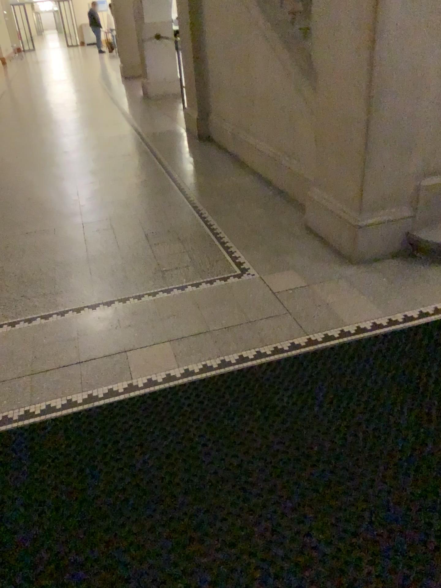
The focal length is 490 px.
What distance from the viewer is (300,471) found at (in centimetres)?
155

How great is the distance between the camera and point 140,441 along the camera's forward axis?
171 cm

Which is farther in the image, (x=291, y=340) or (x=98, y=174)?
(x=98, y=174)

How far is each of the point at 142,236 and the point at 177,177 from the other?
1.24 meters

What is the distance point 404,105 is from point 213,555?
2.15 metres

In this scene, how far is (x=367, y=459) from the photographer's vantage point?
1.57 metres

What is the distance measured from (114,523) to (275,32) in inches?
126

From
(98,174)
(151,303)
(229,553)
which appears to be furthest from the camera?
(98,174)

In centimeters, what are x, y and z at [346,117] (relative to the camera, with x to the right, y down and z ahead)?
(65, -88, 249)

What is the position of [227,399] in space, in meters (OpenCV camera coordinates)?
(0.03, 0.43, 1.86)

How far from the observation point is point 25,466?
1648mm

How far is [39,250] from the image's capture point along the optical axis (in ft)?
10.5

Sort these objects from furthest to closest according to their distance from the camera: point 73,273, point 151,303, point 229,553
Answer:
1. point 73,273
2. point 151,303
3. point 229,553

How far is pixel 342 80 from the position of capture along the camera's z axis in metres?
2.46

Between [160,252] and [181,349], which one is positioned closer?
[181,349]

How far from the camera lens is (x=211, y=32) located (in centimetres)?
476

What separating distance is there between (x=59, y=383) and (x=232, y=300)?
0.92 metres

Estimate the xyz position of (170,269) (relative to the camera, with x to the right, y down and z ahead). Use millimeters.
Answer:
(-288, -110, 2826)

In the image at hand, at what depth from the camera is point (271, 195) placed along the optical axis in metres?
3.76

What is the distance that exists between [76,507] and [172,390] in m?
0.57

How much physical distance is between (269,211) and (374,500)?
92.8 inches

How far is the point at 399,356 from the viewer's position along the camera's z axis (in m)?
1.99

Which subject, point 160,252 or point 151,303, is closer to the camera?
point 151,303
